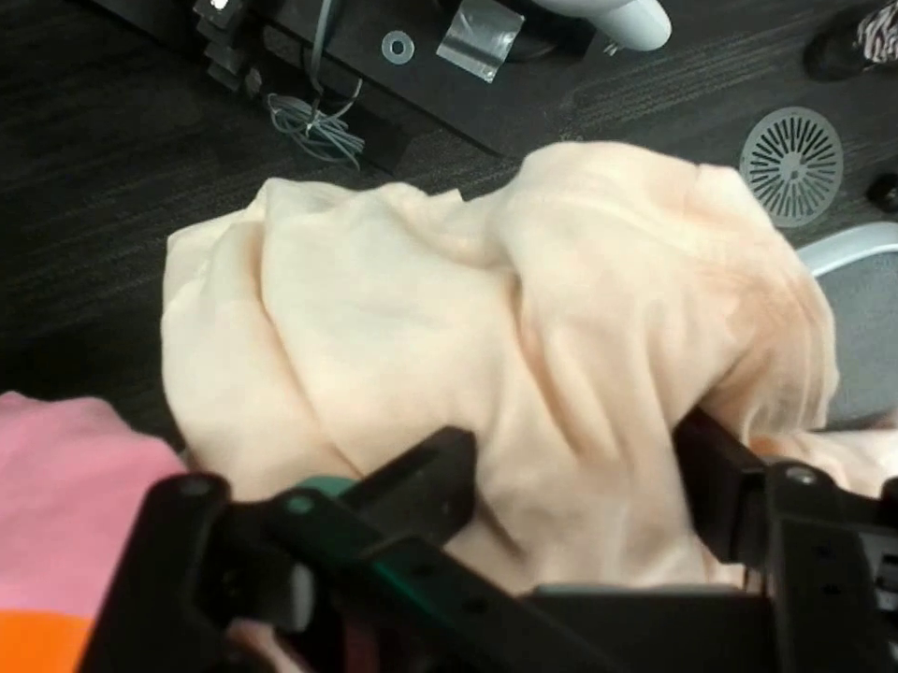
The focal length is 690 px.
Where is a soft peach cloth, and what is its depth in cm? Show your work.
Pixel: (585, 302)
Opposite edges: (165, 381), (833, 356)
Size in the image = √((833 − 165)² + (381 − 356)²) = 668 px
Physical size ≈ 14.6 cm
Depth = focal length × physical size / size in the image = 690 × 14.6 / 668 = 15.1 cm
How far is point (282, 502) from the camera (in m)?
0.113
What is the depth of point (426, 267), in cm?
15.5
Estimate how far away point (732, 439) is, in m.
0.141
